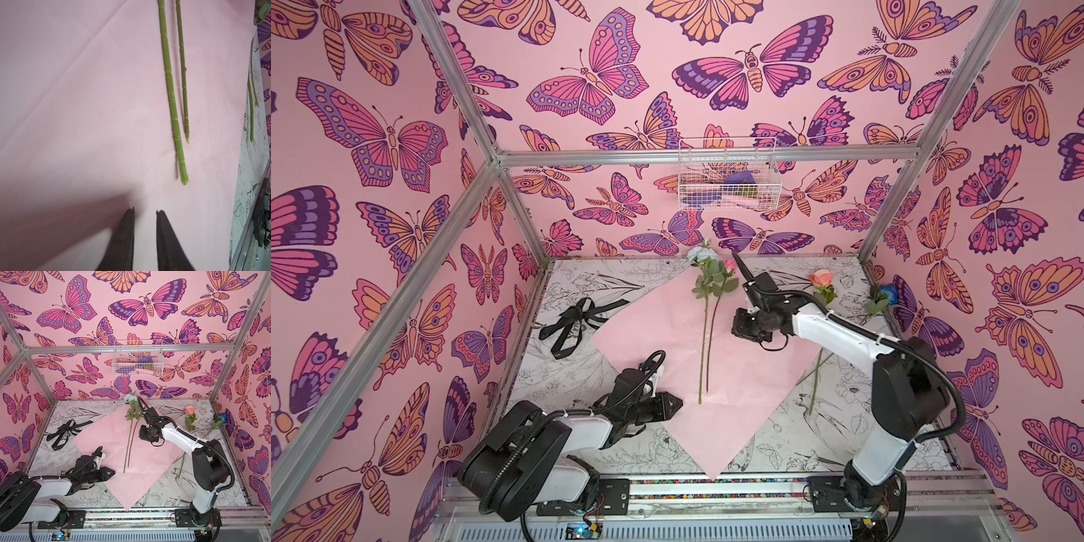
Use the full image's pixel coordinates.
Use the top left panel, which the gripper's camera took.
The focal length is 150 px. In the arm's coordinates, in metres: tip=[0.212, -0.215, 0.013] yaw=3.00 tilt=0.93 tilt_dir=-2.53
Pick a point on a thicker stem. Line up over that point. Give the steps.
Thicker stem: at (170, 94)
Spot straight below the gripper: (134, 216)
Gap right in the image ≈ 0.034 m
Gap up in the image ≈ 0.085 m
Image right, in the arm's axes = (cos(yaw), sin(yaw)) = (cos(3.00), sin(3.00)) = (-0.990, 0.141)
Image up, in the arm's axes = (-sin(yaw), cos(yaw)) = (-0.141, -0.990)
Move = gap right × image right + gap up × image up = 0.034 × (-0.990, 0.141) + 0.085 × (-0.141, -0.990) = (-0.046, -0.079) m
New position = tip + move = (0.212, -0.215) + (-0.046, -0.079) = (0.166, -0.294) m
Distance to move = √((-0.046)² + (-0.079)²) = 0.091 m
Already lined up (within 0.02 m)? 0.091 ≥ 0.02, so no
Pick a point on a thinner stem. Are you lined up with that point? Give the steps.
Thinner stem: at (182, 70)
Spot straight below the gripper: (134, 216)
Gap right in the image ≈ 0.053 m
Gap up in the image ≈ 0.111 m
Image right, in the arm's axes = (cos(yaw), sin(yaw)) = (cos(3.00), sin(3.00)) = (-0.990, 0.141)
Image up, in the arm's axes = (-sin(yaw), cos(yaw)) = (-0.141, -0.990)
Move = gap right × image right + gap up × image up = 0.053 × (-0.990, 0.141) + 0.111 × (-0.141, -0.990) = (-0.068, -0.102) m
New position = tip + move = (0.212, -0.215) + (-0.068, -0.102) = (0.144, -0.317) m
Distance to move = √((-0.068)² + (-0.102)²) = 0.123 m
Lined up (within 0.02 m)? 0.123 ≥ 0.02, so no
